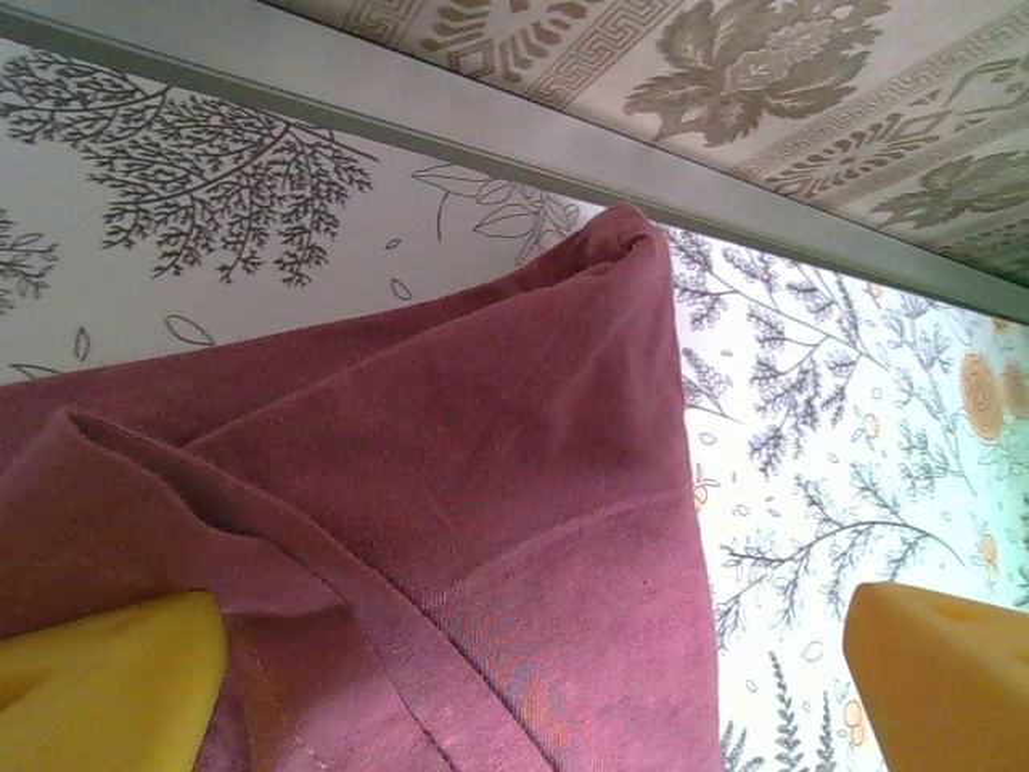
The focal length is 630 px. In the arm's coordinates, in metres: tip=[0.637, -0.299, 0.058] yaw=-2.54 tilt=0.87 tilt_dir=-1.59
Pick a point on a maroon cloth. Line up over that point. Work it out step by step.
Maroon cloth: pixel (426, 502)
Going straight down, the gripper lands at: (464, 603)
Error right in the image ≈ -0.008 m
Error up in the image ≈ 0.017 m
Image right, in the arm's axes = (cos(yaw), sin(yaw)) = (cos(-2.54), sin(-2.54)) = (-0.824, -0.566)
Image up, in the arm's axes = (-sin(yaw), cos(yaw)) = (0.566, -0.824)
Move = error right × image right + error up × image up = -0.008 × (-0.824, -0.566) + 0.017 × (0.566, -0.824) = (0.016, -0.009) m
Target = tip + move = (0.637, -0.299) + (0.016, -0.009) = (0.653, -0.308) m
Distance to move = √(0.016² + (-0.009)²) = 0.018 m
Lined up already (within 0.02 m)? 0.018 < 0.02, so yes
